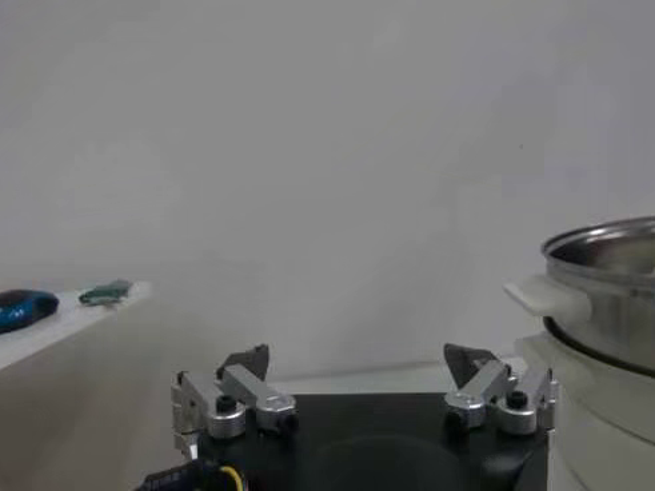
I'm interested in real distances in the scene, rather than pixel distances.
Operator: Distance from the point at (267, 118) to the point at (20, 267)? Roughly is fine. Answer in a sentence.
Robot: Measured point to point, the point at (20, 267) and the point at (267, 118) are 49 cm apart.
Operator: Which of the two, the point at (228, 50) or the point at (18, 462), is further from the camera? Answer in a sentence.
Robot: Checking the point at (228, 50) against the point at (18, 462), the farther from the camera turns out to be the point at (18, 462).
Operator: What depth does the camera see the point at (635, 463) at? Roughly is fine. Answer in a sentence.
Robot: From where the picture was taken, the point at (635, 463) is about 32 cm away.
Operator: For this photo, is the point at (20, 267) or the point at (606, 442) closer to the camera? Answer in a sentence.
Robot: Of the point at (20, 267) and the point at (606, 442), the one in front from the camera's view is the point at (606, 442).
